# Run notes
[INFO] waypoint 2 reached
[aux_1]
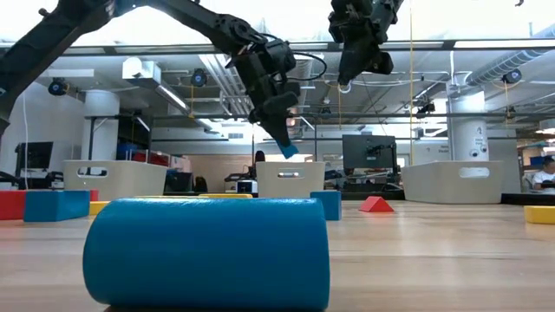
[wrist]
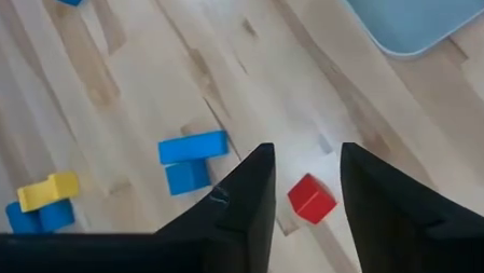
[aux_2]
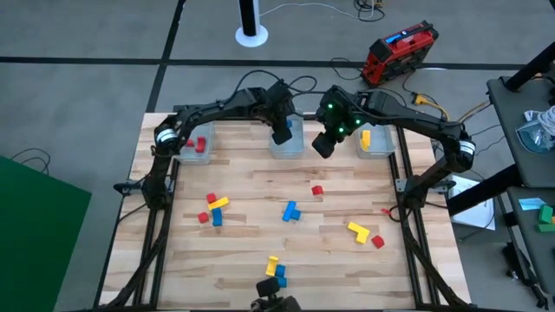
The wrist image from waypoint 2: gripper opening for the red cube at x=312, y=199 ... 4.0 cm
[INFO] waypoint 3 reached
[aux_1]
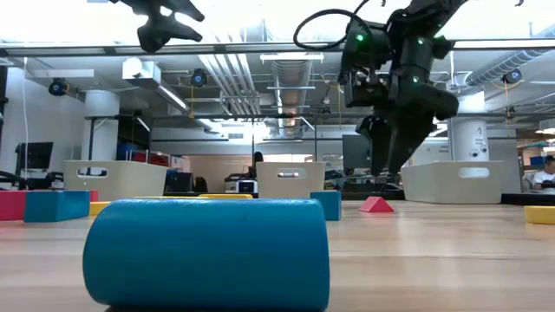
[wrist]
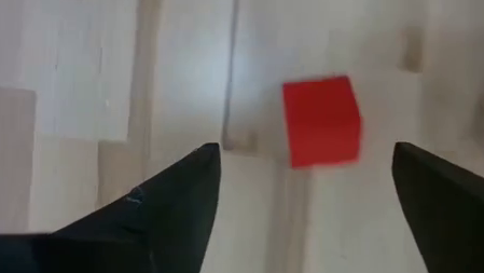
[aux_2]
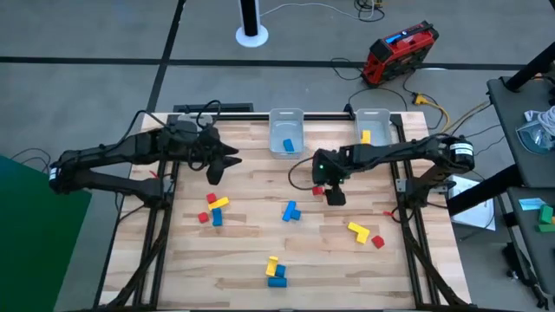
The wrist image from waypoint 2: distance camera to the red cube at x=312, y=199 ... 32.0 cm
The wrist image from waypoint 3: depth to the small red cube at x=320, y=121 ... 14.9 cm
